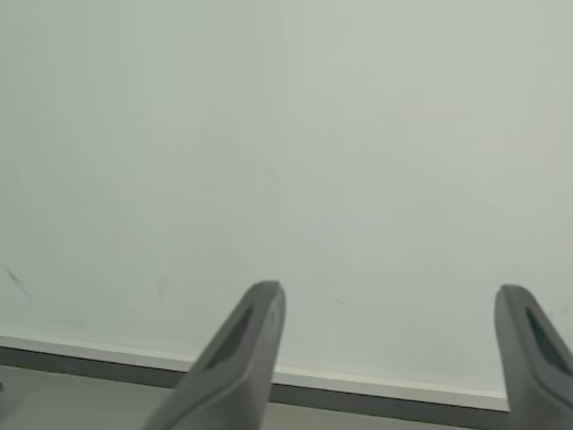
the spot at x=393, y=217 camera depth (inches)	26.2
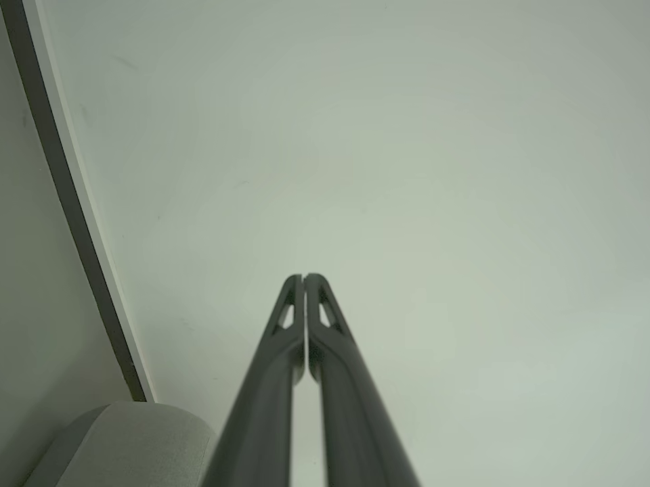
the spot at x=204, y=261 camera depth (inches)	27.5
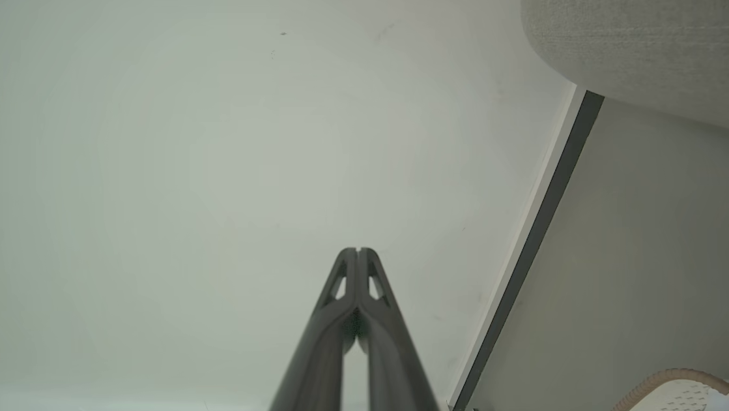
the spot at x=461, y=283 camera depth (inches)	30.7
